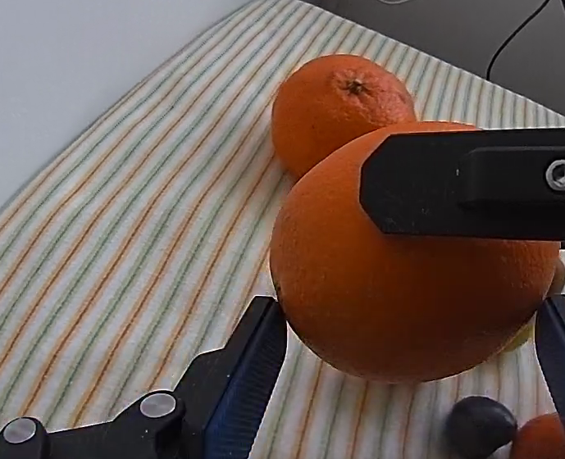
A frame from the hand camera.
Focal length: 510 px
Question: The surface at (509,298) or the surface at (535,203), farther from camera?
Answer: The surface at (509,298).

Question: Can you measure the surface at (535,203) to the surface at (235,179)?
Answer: 18.1 centimetres.

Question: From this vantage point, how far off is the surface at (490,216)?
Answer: 7.6 centimetres.

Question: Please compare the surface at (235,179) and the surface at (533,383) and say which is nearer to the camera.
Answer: The surface at (533,383).

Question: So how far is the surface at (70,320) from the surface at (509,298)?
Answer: 15.0 centimetres.

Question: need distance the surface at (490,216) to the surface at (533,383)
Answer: 15.0 centimetres.

